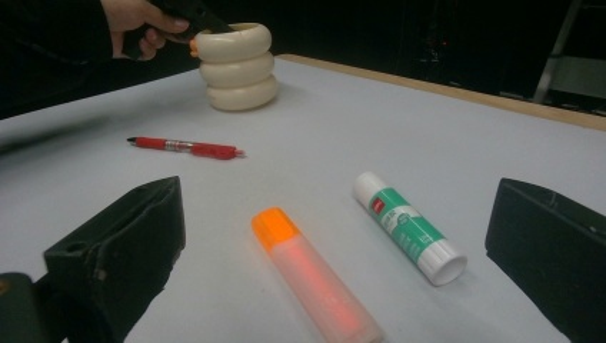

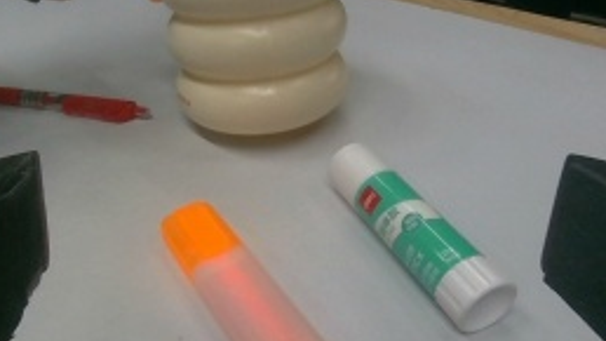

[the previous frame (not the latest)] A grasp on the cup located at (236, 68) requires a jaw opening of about 0.10 m.
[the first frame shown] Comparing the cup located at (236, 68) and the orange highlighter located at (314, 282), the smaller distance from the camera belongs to the orange highlighter.
